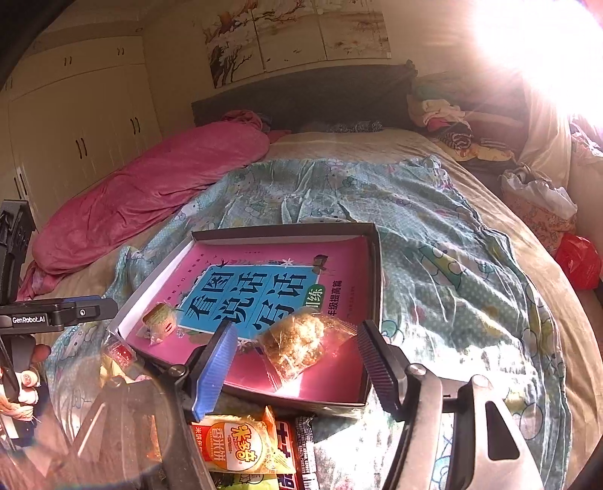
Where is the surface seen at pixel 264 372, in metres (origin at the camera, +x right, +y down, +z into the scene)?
(-0.029, 0.093, 0.181)

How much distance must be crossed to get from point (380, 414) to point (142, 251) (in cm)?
50.2

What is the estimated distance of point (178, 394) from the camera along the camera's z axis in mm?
62

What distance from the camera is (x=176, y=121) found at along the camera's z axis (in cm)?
209.1

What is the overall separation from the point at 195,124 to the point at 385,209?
8.220 feet

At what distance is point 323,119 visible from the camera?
167.6 centimetres

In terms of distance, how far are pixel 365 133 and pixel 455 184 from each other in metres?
1.04

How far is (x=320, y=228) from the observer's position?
31.2 centimetres

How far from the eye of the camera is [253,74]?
5.527 ft

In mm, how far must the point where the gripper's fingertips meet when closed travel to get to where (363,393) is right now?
64

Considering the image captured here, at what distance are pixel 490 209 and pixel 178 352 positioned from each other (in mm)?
579

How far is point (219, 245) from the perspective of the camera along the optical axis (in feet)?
1.21

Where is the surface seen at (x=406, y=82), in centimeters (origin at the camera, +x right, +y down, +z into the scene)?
(86.9, -146.9, 128.7)

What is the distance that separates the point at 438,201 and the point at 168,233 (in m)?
0.60

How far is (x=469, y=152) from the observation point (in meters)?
1.02

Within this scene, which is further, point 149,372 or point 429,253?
point 429,253

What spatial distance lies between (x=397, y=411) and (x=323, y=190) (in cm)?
50.6

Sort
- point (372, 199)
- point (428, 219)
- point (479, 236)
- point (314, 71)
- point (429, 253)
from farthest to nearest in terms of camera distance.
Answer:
point (314, 71)
point (372, 199)
point (428, 219)
point (479, 236)
point (429, 253)

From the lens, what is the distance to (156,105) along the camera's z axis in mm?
1982

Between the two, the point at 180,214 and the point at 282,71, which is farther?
the point at 282,71

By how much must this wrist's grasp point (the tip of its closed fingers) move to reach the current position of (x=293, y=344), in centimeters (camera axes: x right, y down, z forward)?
(-0.5, 2.4, 3.8)

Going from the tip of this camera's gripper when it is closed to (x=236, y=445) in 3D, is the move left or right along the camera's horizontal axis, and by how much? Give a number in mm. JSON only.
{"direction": "left", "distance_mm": 39}

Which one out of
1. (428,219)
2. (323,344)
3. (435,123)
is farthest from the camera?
(435,123)

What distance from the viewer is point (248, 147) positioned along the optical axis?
3.052 feet

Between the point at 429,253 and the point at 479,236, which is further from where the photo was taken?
the point at 479,236

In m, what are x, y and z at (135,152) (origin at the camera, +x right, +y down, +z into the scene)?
(-1.882, -1.287, 1.950)

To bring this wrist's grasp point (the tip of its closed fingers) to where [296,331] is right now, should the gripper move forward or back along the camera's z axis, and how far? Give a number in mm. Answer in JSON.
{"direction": "forward", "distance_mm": 44}
